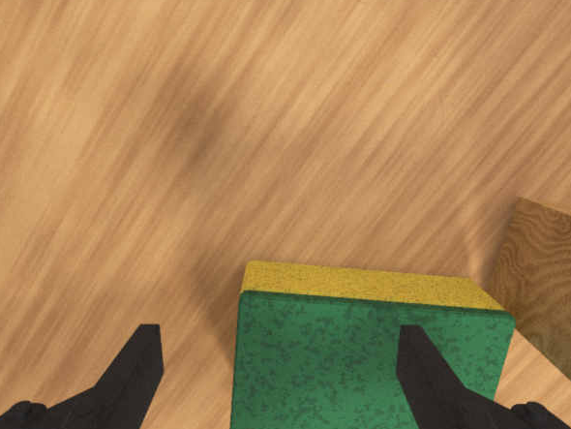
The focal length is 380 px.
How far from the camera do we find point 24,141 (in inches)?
6.45

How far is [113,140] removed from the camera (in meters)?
0.17

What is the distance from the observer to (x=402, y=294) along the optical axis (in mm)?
159

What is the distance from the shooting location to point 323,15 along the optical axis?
0.500 feet

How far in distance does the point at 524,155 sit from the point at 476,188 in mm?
24

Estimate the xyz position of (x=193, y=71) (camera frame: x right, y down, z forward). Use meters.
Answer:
(-0.039, -0.060, 0.157)

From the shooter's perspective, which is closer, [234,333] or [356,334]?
[356,334]

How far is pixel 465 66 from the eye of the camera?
0.521 feet

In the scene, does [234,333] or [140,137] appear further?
[234,333]

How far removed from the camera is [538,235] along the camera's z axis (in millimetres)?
158

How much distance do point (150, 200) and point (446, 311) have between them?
0.14 m

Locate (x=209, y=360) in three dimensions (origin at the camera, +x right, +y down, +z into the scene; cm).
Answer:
(-3.9, 7.6, 19.6)

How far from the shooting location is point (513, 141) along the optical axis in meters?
0.17

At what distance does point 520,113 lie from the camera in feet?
0.54

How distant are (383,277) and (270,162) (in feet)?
0.24

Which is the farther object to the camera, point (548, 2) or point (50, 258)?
point (50, 258)

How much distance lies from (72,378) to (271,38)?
0.639 ft

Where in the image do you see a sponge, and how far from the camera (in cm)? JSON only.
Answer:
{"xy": [348, 351], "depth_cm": 15.3}
